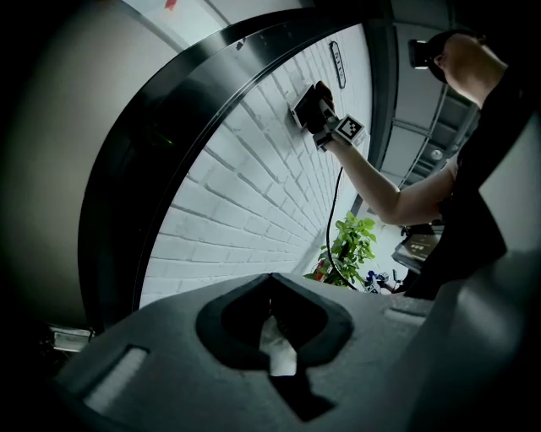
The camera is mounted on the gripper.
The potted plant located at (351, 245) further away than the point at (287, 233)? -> Yes
